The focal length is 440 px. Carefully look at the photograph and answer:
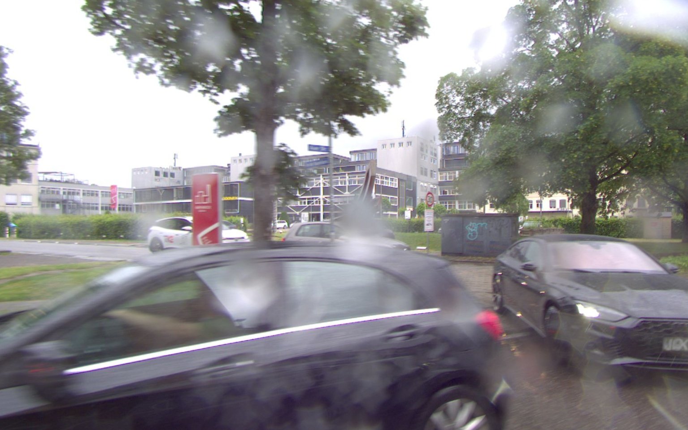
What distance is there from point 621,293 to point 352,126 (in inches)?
193

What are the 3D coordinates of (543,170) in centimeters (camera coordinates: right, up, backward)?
(763, 163, -1671)

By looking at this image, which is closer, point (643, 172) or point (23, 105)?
point (643, 172)

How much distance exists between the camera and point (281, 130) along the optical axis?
6.82 meters

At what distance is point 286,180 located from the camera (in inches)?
277

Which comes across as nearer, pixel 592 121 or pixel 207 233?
pixel 207 233

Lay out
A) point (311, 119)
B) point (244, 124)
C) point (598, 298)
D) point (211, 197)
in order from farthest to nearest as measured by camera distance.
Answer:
point (211, 197)
point (311, 119)
point (244, 124)
point (598, 298)

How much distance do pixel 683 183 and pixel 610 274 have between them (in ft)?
46.5

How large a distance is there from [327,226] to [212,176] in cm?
348

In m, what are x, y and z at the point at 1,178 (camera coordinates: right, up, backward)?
(-15.39, 1.56, -20.24)

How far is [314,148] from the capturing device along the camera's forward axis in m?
10.8

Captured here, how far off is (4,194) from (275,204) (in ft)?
308

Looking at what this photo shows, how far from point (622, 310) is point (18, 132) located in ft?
71.9

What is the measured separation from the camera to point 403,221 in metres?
48.2

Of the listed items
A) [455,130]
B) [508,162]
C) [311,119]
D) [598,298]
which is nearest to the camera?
[598,298]

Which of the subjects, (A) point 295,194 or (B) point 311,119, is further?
(B) point 311,119

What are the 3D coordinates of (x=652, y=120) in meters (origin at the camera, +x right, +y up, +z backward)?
(10.33, 3.05, -14.59)

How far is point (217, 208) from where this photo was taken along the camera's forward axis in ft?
38.6

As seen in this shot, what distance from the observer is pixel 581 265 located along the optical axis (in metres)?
5.35

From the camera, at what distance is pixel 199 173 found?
11936 millimetres

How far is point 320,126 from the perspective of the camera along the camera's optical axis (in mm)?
8045

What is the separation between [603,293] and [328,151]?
7473 millimetres

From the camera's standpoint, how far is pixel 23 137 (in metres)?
19.2
